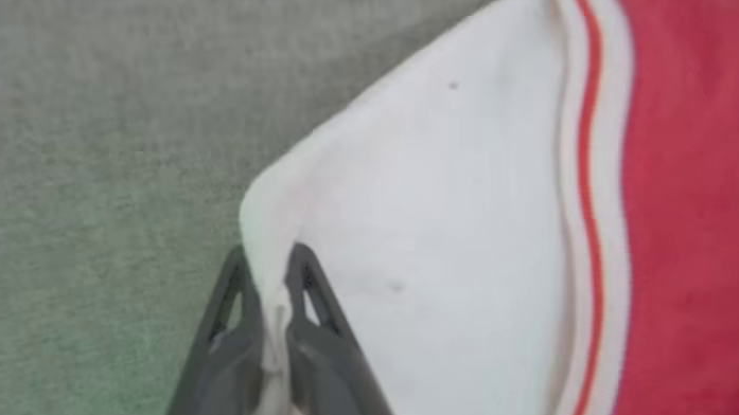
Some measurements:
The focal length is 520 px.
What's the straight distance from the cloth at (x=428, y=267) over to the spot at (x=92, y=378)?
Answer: Roughly 8.9cm.
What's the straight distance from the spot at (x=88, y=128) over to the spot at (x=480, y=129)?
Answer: Roughly 10.2cm.
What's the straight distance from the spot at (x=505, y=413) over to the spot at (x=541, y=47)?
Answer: Roughly 10.0cm.
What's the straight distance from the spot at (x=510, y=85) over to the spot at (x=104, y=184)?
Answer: Roughly 11.0cm.
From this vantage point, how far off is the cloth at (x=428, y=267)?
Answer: Roughly 14.0cm.
